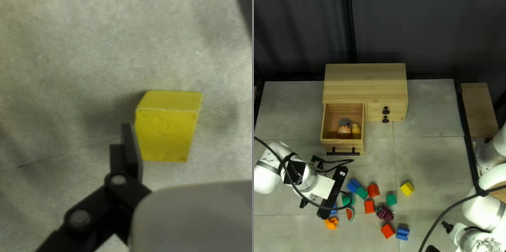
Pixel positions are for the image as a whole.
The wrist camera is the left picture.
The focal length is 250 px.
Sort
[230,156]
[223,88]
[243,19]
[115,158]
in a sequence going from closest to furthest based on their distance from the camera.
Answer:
[115,158], [243,19], [223,88], [230,156]

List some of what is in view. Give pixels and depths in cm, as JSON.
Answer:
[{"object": "yellow block", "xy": [165, 135], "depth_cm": 15.6}]

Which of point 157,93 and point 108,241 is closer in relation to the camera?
point 157,93

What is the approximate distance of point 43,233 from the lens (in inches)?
10.12

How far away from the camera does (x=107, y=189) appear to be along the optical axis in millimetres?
103

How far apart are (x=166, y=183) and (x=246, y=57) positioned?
0.377 feet

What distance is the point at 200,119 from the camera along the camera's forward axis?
7.19 inches

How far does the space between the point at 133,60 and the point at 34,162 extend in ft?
0.388

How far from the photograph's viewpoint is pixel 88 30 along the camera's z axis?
150 mm

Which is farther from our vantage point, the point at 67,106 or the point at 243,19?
the point at 67,106

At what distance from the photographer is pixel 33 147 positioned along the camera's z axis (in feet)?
0.648

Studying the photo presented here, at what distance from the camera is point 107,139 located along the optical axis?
193 mm

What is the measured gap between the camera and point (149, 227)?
2.78 inches

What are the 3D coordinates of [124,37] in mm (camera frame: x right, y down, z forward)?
(-1, -53, 152)

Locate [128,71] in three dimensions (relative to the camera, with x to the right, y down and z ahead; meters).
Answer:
(0.002, -0.035, 0.164)

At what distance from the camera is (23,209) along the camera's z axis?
0.237 metres

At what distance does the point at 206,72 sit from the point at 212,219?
114 mm

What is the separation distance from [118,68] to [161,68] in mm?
28
